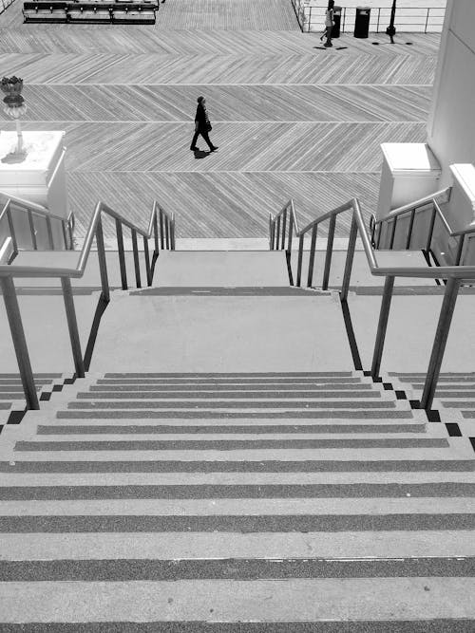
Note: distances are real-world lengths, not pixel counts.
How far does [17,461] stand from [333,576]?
4.40 feet

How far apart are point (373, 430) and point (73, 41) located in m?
19.7

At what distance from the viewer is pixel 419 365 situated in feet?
14.4

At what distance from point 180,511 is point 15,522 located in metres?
0.56

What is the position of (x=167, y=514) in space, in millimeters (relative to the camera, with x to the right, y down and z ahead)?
(-240, 683, 2314)

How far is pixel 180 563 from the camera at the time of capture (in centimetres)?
208

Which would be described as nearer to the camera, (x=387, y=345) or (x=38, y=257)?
(x=387, y=345)

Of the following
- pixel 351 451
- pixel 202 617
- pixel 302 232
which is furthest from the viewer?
pixel 302 232

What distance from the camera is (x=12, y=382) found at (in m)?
4.00

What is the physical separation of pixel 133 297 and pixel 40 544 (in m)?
3.63

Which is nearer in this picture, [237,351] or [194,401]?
[194,401]

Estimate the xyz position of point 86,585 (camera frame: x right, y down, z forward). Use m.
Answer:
(-0.44, 0.79, 1.98)

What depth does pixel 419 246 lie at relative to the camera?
10.0 m

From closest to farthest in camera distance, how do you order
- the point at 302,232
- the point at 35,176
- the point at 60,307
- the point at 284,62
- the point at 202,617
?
the point at 202,617 < the point at 60,307 < the point at 302,232 < the point at 35,176 < the point at 284,62

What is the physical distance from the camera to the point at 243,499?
2396mm

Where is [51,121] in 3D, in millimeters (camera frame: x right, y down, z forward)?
(-4104, -4325, 14867)

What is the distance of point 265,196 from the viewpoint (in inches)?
492

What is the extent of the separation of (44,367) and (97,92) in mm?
13381

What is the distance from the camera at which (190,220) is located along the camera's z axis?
11.8m

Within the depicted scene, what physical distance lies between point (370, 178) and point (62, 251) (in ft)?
24.0

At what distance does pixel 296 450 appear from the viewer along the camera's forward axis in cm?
273

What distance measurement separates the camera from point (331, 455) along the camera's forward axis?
2.71 metres

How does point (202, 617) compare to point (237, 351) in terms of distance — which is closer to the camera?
point (202, 617)
